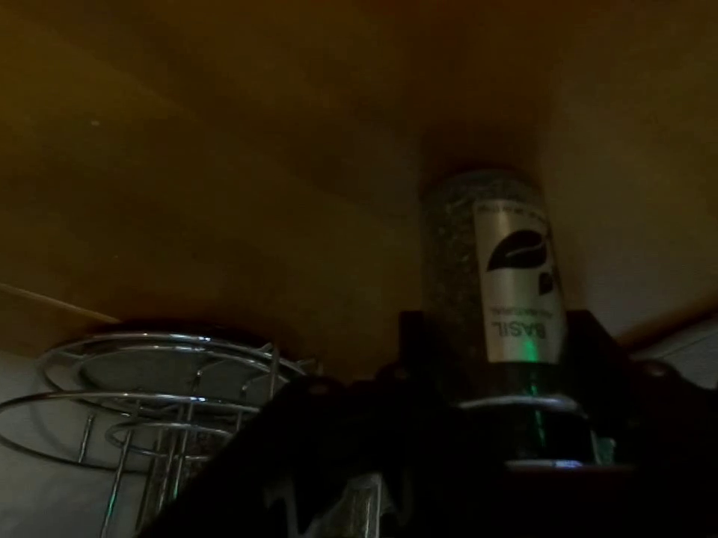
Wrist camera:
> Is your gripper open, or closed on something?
Closed on a jar
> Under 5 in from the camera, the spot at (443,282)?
No.
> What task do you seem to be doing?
Moving a basil jar to or from a spice rack
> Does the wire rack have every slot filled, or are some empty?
Some of the wire rack's slots are empty.
